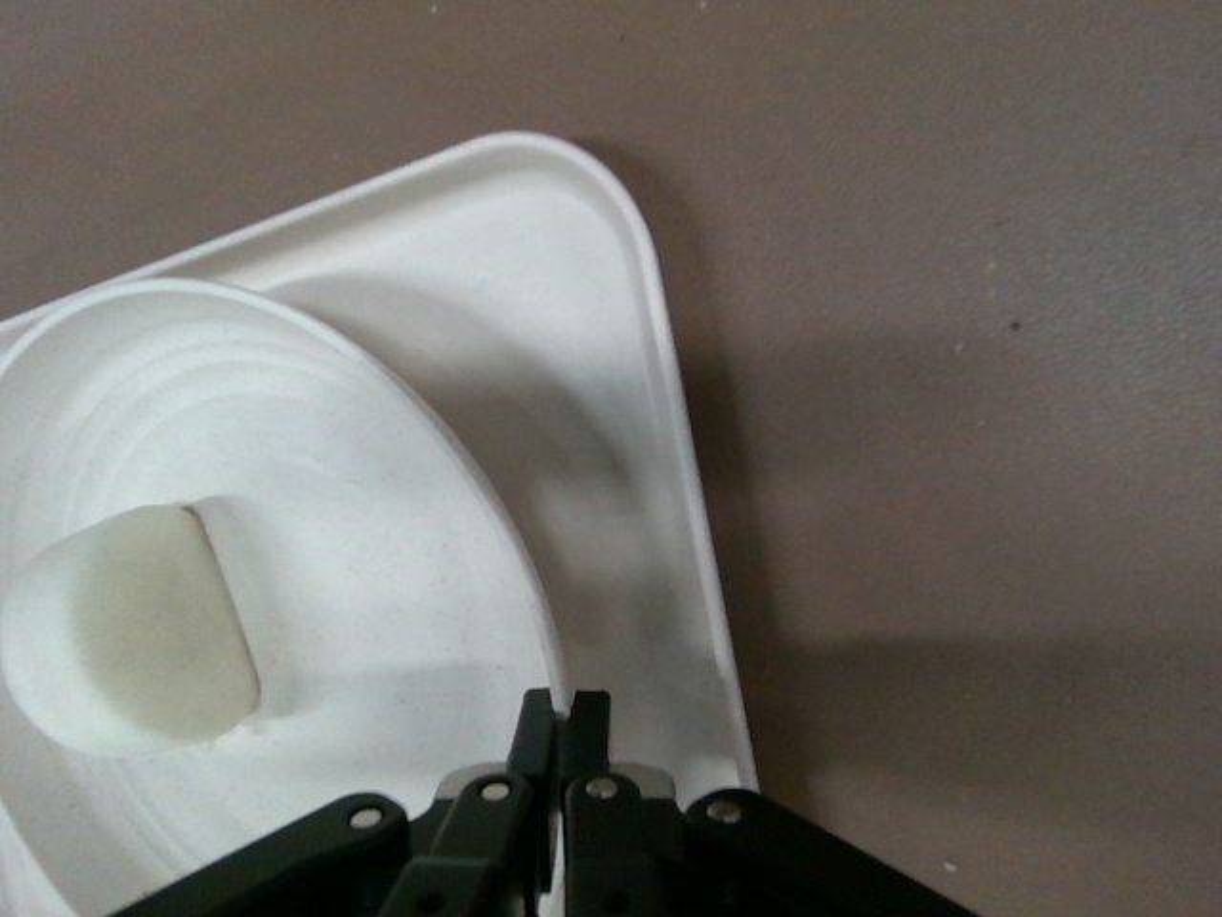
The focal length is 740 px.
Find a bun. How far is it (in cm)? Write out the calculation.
Position in the image: (130, 631)
Endpoints: (77, 531), (159, 749)
Span in the image = sqrt((159 - 77)^2 + (749 - 531)^2) = 233 px
Actual span: about 5.4 cm
Distance from the camera = focal length * actual span / span in the image = 740 * 5.4 / 233 = 17.2 cm
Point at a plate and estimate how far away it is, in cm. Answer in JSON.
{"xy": [363, 490], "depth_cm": 17.1}
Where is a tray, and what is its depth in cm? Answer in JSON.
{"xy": [575, 289], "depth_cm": 16.5}
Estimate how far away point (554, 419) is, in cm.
17.1
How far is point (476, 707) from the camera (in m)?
0.172
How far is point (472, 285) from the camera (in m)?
0.174
